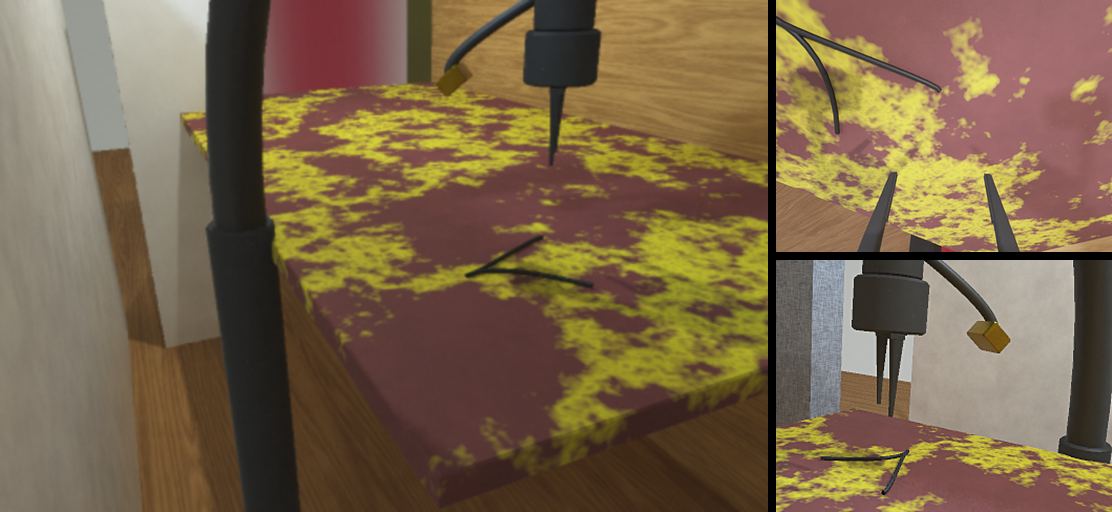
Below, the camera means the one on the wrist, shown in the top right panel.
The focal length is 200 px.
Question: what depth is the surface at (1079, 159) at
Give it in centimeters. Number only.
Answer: 29.8

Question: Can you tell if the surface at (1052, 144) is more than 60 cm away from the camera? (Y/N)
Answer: N

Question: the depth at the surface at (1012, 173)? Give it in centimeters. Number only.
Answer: 32.1

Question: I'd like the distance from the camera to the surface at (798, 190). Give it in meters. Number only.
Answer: 1.729

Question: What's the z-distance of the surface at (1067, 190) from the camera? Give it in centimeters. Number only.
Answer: 35.7

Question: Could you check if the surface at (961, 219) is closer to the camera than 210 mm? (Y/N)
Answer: N

